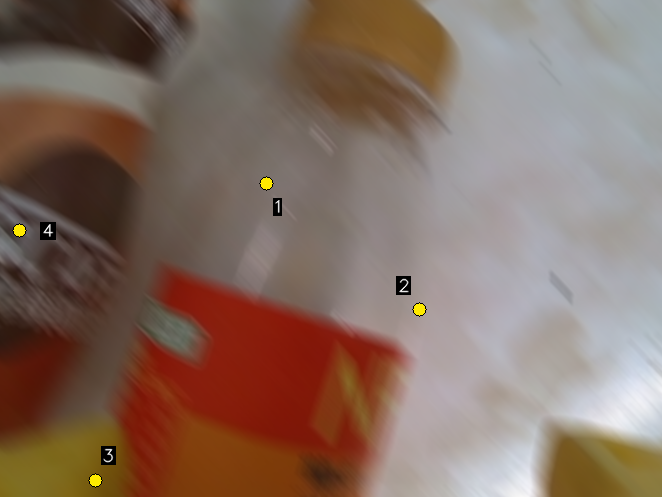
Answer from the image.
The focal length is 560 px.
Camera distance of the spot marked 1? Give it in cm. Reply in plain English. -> It's 11.7 cm away.
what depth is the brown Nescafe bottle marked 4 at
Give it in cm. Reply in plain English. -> The depth is 10.2 cm.
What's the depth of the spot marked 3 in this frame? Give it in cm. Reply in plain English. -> That's 8.2 cm.
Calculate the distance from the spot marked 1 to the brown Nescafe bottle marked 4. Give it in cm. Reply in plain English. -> Just about 4.8 cm.
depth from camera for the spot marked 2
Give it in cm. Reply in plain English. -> 16.2 cm.
